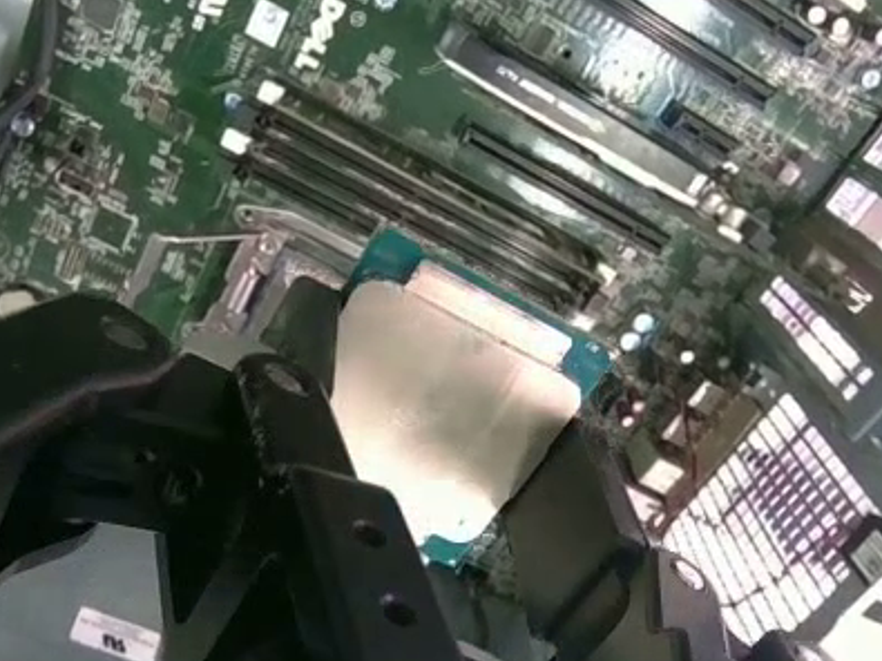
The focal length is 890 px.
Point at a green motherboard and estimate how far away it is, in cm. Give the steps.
Pixel: (262, 65)
Edges: (38, 112), (866, 133)
Apparent size = √((866 − 38)² + (133 − 112)²) = 828 px
True size ≈ 30.6 cm
Depth = focal length × true size ÷ apparent size = 890 × 30.6 ÷ 828 = 32.9 cm
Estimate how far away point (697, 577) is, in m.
0.118
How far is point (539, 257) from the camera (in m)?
0.348
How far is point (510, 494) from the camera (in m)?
0.154
